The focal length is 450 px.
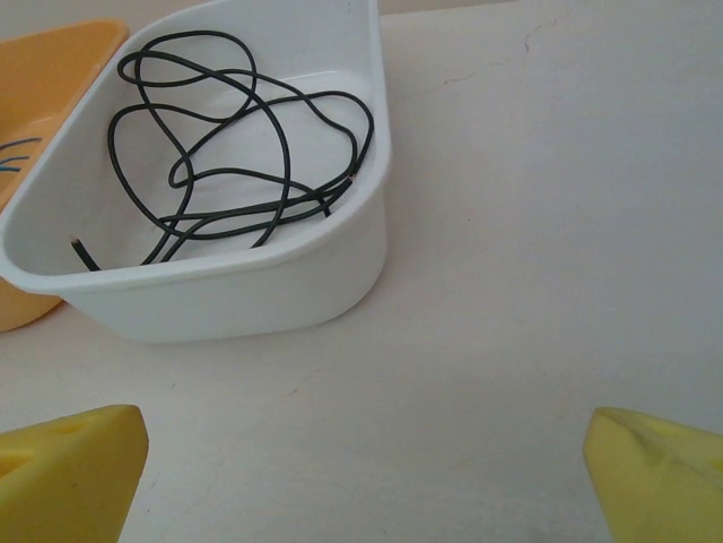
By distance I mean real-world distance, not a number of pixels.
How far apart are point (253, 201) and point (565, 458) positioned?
0.197 m

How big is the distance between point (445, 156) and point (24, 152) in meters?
0.327

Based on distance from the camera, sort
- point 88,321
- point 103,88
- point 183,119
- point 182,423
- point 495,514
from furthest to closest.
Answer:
point 183,119 > point 103,88 > point 88,321 > point 182,423 > point 495,514

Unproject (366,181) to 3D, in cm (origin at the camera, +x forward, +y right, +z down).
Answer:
(15.1, 0.2, -3.0)

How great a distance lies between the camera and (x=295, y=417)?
0.566 ft

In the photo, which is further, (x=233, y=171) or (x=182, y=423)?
(x=233, y=171)

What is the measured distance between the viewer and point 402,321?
0.190 meters

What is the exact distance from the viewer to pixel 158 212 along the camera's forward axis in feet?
0.843

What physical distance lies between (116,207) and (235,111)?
0.391ft

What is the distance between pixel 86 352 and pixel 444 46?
31.1 centimetres

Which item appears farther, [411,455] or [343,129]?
[343,129]

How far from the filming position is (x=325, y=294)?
17.1 centimetres

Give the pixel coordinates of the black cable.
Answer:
[237, 147]

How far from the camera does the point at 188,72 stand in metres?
0.313

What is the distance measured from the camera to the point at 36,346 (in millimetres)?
221

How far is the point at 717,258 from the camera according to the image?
0.181 metres

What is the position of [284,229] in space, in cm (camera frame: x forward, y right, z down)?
(23.5, -4.0, -2.2)

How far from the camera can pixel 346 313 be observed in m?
0.198
